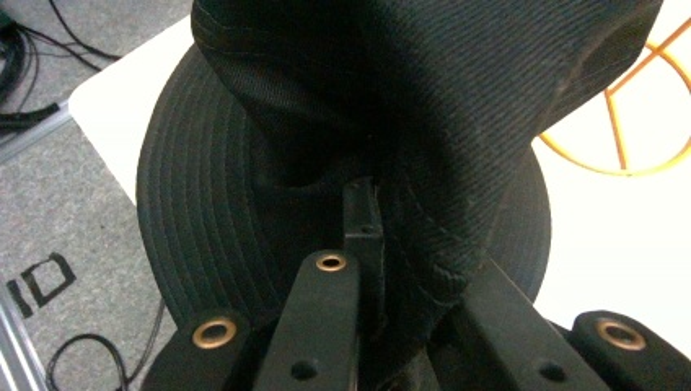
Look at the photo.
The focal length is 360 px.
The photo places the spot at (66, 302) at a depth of 90.4 cm.
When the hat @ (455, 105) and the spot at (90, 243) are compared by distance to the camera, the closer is the hat @ (455, 105).
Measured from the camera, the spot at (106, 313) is 89.1 cm away.
